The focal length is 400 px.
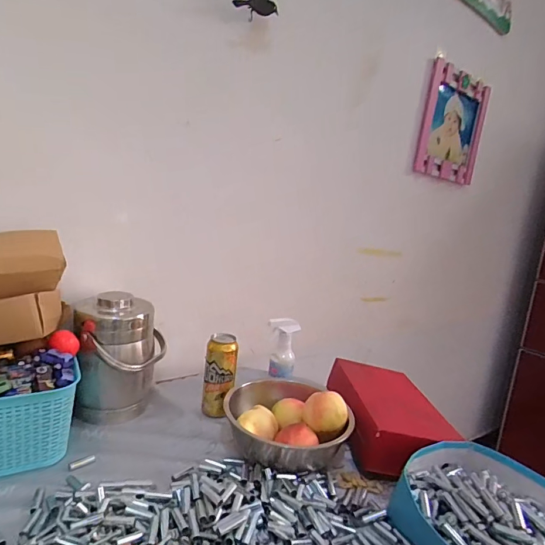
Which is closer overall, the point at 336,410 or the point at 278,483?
the point at 278,483

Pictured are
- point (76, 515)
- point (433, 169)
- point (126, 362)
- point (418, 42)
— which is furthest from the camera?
point (433, 169)

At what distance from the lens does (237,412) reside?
29.41 inches

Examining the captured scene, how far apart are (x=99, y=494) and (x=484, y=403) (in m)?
2.158

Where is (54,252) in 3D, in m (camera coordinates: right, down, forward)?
(-0.375, -0.034, 0.693)

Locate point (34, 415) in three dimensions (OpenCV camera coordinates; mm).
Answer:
(-364, 219, 619)

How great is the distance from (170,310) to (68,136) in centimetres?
44.1

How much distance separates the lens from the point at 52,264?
69.4 cm

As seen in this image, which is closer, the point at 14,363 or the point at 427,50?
the point at 14,363

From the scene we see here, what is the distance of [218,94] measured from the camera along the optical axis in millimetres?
939

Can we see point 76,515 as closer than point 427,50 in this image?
Yes

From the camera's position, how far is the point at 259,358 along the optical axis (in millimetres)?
1128

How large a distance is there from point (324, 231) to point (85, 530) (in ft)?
3.804

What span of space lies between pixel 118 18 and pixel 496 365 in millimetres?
2186

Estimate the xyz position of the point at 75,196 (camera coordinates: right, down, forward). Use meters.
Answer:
(-0.423, -0.163, 0.868)

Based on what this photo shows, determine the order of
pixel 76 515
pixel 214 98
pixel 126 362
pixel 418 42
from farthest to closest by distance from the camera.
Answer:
pixel 418 42
pixel 214 98
pixel 126 362
pixel 76 515

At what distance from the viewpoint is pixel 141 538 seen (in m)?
0.508

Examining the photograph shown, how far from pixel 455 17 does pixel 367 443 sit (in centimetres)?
130.9

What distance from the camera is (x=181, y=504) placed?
1.813 feet

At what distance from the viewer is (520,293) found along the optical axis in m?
1.899

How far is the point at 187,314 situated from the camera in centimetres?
101.3

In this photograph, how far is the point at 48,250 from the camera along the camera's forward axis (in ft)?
2.258

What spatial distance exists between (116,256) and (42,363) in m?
0.322
